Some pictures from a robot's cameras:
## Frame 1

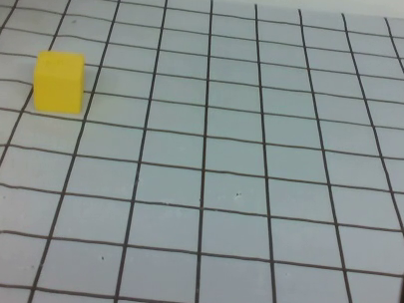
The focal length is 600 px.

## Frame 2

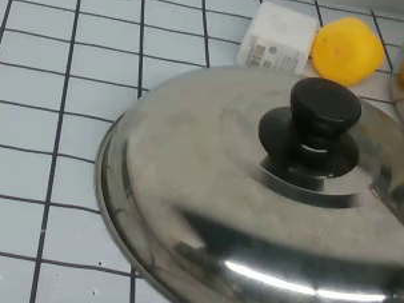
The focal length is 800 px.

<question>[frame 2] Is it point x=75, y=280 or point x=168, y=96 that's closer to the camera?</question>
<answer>point x=75, y=280</answer>
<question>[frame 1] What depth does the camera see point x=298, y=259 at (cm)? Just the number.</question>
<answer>41.8</answer>
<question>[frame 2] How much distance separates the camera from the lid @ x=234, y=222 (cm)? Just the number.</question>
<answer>41.6</answer>
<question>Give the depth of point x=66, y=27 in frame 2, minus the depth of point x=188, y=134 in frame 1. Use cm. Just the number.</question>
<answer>11.1</answer>
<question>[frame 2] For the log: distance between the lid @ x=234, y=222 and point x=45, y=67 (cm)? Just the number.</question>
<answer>21.3</answer>
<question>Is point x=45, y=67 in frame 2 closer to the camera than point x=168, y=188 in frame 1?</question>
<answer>Nope.</answer>
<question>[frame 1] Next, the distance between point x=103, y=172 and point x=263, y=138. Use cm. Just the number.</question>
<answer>14.1</answer>
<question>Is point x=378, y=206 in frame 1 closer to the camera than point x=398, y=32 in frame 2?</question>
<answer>Yep.</answer>
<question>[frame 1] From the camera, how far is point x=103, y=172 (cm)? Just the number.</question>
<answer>45.0</answer>
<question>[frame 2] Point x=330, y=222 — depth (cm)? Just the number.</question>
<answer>42.7</answer>
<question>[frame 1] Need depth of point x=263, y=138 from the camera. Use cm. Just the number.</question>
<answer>50.9</answer>
